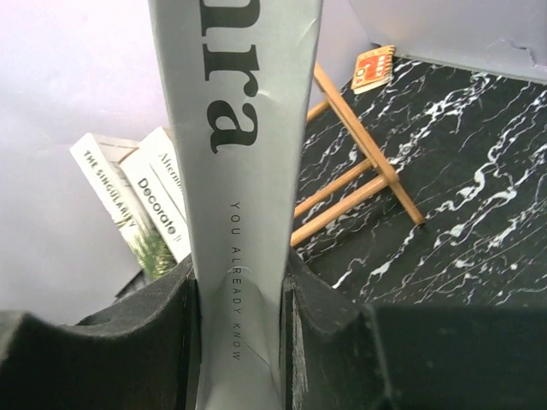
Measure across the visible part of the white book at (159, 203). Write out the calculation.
True size ≈ 4.0 cm
Edges: (145, 211), (170, 197)
Size in the image = √((170 − 145)² + (211 − 197)²) = 29 px
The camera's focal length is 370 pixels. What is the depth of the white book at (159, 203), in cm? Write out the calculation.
Distance from the camera = focal length × true size / size in the image = 370 × 4.0 / 29 = 51.0 cm
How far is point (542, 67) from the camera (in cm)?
53.6
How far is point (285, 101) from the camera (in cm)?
8.0
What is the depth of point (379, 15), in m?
0.75
